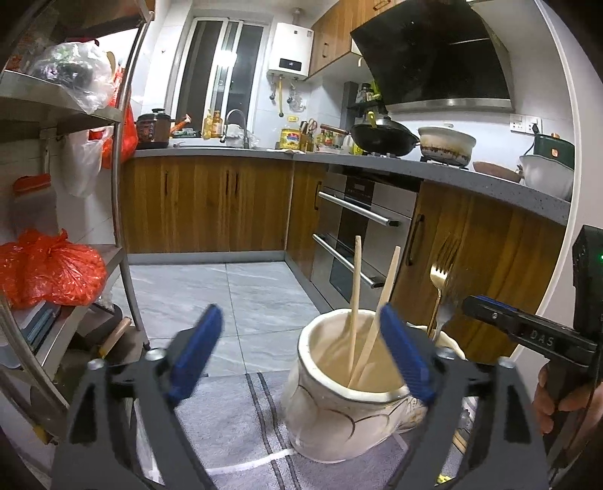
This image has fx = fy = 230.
How much distance separates the camera from the cream ceramic cup located at (339, 411)? Roughly is fine. Don't use digits.
Answer: ten centimetres
Is the distance from the camera to the grey striped cloth located at (241, 426) smaller than the distance from the camera to the grey counter located at (452, 173)?
Answer: yes
How far is the black wok located at (384, 138) from where the picture was taken? Roughly is fine. Don't use digits.
Answer: ninety-five centimetres
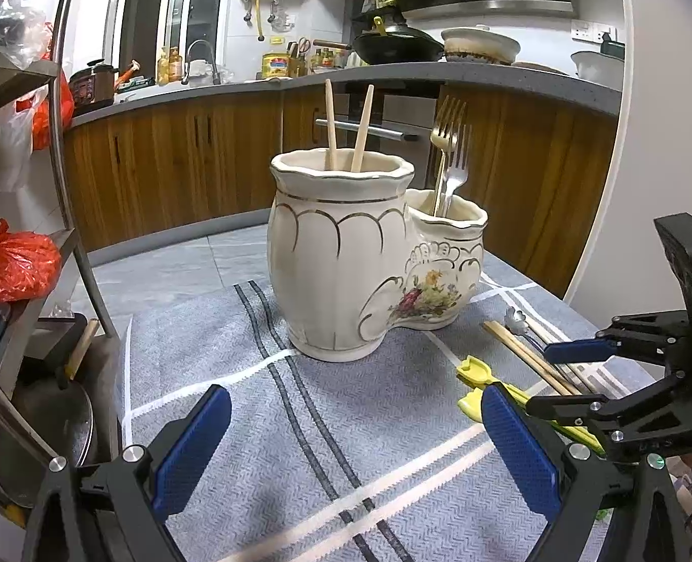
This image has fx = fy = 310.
How much distance separates the camera from the grey striped cloth located at (307, 426)? Roughly is fine. Don't use digits.
Answer: seventeen centimetres
Is the distance from the camera to the cream two-pot ceramic holder located at (357, 264) smaller than the distance from the camera to the surface at (381, 110)?
Answer: yes
How far is the surface at (364, 168) from where the picture was taken? Roughly is fine. Don't use digits.
Answer: twenty-one centimetres
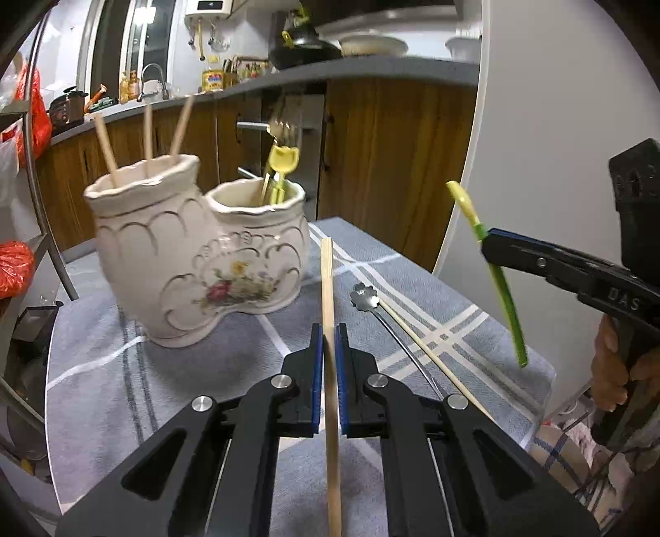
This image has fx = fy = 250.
How much distance separates the camera from the white double ceramic holder located at (198, 264)? Roughly is fine. Don't use digits.
Answer: fifteen centimetres
Is the distance from the camera to the surface at (505, 352) smaller than the distance from the camera to the surface at (401, 90)?
Answer: yes
How far is the wooden chopstick located at (329, 298) from where the picture was taken? Roughly is fine. Don't use digits.
Answer: fourteen centimetres
